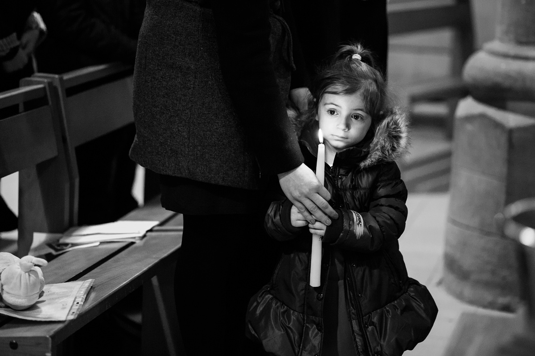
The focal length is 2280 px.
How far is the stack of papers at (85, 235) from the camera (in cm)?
510.8
